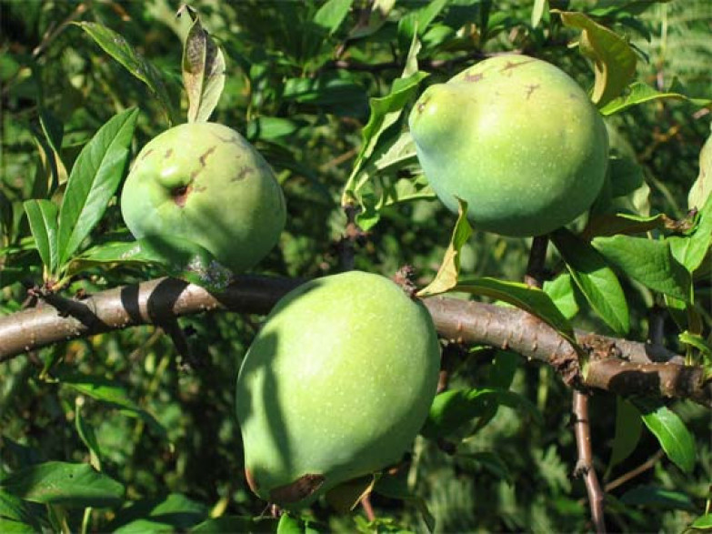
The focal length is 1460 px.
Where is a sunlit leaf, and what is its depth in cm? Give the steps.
Pixel: (202, 72)
Edges: (198, 16), (204, 121)
Size in the image = sqrt((204 - 198)**2 + (121 - 16)**2) = 105 px
Real size ~ 3.3 cm
Depth = focal length * real size / size in the image = 1460 * 3.3 / 105 = 45.9 cm
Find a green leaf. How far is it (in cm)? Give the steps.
Pixel: (95, 182)
Edges: (60, 267), (129, 109)
Size in the image = sqrt((129 - 60)**2 + (267 - 109)**2) = 172 px
Real size ~ 5.5 cm
Depth = focal length * real size / size in the image = 1460 * 5.5 / 172 = 46.7 cm
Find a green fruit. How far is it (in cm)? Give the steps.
Pixel: (335, 386)
Edges: (262, 497), (398, 287)
Size in the image = sqrt((398 - 262)**2 + (497 - 287)**2) = 250 px
Real size ~ 6.8 cm
Depth = focal length * real size / size in the image = 1460 * 6.8 / 250 = 39.7 cm
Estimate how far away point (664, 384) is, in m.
0.429
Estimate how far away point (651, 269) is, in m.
0.422
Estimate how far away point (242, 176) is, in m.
0.421
